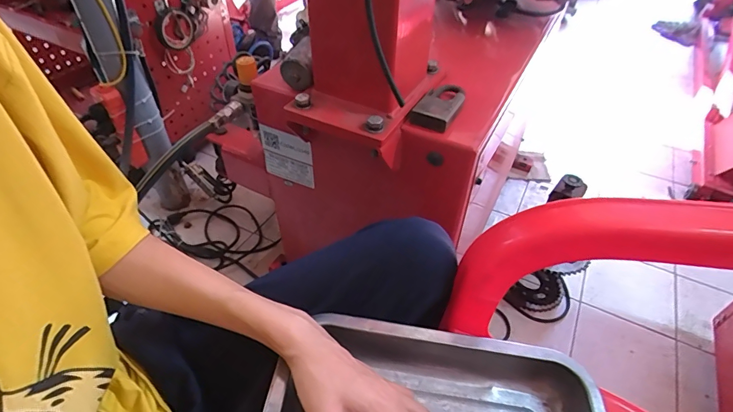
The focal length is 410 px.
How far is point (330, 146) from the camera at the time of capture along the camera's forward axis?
1.940 feet

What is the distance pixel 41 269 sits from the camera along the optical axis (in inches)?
10.33

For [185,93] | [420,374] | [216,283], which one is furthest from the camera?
[185,93]

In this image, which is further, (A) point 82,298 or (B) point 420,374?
(B) point 420,374

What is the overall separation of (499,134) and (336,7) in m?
1.037

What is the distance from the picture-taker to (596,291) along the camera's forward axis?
0.991 m

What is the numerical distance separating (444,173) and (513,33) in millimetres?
433

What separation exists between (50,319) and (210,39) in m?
1.137

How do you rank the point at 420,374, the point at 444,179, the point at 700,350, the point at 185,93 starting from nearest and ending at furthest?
1. the point at 420,374
2. the point at 444,179
3. the point at 700,350
4. the point at 185,93

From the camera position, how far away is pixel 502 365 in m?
0.398

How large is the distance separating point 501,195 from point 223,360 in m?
1.032

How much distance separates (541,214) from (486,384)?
0.181 metres

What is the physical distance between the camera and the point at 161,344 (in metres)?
0.397

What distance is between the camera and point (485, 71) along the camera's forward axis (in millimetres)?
842

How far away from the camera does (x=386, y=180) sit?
564 mm

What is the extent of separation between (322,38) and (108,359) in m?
0.425

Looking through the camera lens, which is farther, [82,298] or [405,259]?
[405,259]

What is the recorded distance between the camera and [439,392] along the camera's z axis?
40.0 cm

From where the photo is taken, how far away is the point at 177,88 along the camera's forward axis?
115.9 cm

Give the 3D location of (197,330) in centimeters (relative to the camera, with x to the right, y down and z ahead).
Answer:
(-17.3, 12.8, 41.7)

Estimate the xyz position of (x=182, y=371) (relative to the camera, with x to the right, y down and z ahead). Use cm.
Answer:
(-17.3, 15.7, 38.4)

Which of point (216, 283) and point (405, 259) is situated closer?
point (216, 283)

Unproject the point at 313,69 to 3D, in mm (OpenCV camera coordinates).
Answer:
(-75, -191, 569)
